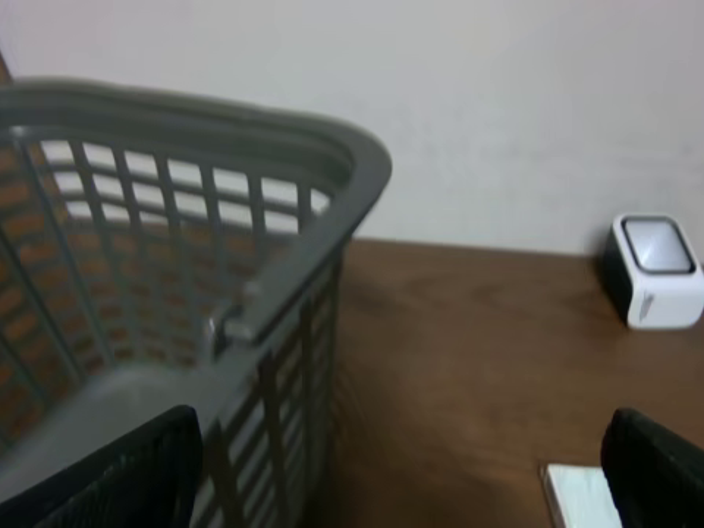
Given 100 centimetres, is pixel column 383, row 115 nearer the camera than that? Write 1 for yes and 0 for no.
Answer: 1
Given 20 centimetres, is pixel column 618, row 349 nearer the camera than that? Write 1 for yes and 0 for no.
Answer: 0
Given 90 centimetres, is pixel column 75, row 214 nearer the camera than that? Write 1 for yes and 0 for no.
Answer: 1
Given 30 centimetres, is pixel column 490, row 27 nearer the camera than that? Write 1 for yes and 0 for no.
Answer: 0
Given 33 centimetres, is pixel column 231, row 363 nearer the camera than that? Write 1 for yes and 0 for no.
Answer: 1
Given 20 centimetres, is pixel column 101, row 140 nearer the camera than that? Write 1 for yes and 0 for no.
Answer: 0
